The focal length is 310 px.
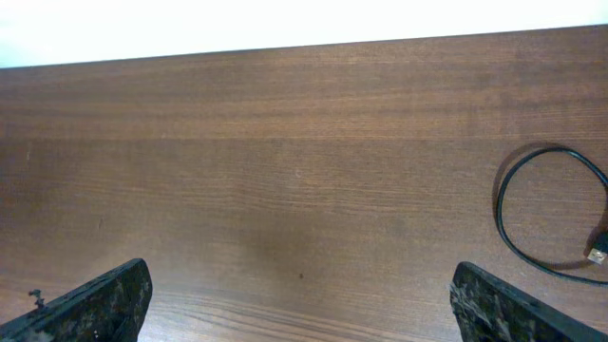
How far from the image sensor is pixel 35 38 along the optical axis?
509 millimetres

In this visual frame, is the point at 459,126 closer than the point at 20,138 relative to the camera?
Yes

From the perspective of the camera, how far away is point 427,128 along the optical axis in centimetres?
40.9

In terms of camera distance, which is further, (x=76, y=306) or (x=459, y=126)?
(x=459, y=126)

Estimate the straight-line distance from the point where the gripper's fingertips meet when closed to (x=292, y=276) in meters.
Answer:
0.341

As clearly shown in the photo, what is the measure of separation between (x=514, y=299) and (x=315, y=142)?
1.246 feet

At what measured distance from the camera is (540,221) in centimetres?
36.0

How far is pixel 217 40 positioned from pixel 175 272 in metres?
0.360

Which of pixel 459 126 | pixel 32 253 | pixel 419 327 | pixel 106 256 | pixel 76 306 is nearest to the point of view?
pixel 76 306

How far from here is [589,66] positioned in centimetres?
37.6

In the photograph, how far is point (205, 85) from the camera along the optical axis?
19.78 inches

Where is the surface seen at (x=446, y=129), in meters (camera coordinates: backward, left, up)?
(-0.403, -0.189, 0.052)

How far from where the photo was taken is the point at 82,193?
20.68 inches

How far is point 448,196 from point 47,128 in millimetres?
693

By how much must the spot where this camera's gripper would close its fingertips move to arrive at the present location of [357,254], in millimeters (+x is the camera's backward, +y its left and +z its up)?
(-307, -73, -75)

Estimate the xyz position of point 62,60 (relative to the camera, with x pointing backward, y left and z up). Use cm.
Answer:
(-57.8, 45.3, 20.7)

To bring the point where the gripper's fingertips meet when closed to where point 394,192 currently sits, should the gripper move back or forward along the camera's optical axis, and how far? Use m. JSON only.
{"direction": "forward", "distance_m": 0.310}

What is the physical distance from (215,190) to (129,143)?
18.4 cm

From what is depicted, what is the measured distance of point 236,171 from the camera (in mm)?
464

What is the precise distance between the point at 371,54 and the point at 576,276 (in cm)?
36.6

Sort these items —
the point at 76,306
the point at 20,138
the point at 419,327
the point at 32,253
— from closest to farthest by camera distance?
the point at 76,306 < the point at 419,327 < the point at 32,253 < the point at 20,138

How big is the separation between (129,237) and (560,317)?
21.32 inches

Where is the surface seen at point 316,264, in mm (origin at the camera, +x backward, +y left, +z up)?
(-412, -20, -127)

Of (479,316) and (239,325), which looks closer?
(479,316)

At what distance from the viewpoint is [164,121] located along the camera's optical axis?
51.0 centimetres

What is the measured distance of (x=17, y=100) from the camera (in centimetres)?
60.2

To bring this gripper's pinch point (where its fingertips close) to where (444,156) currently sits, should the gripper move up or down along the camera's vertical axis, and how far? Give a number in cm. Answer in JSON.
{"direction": "up", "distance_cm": 5.2}
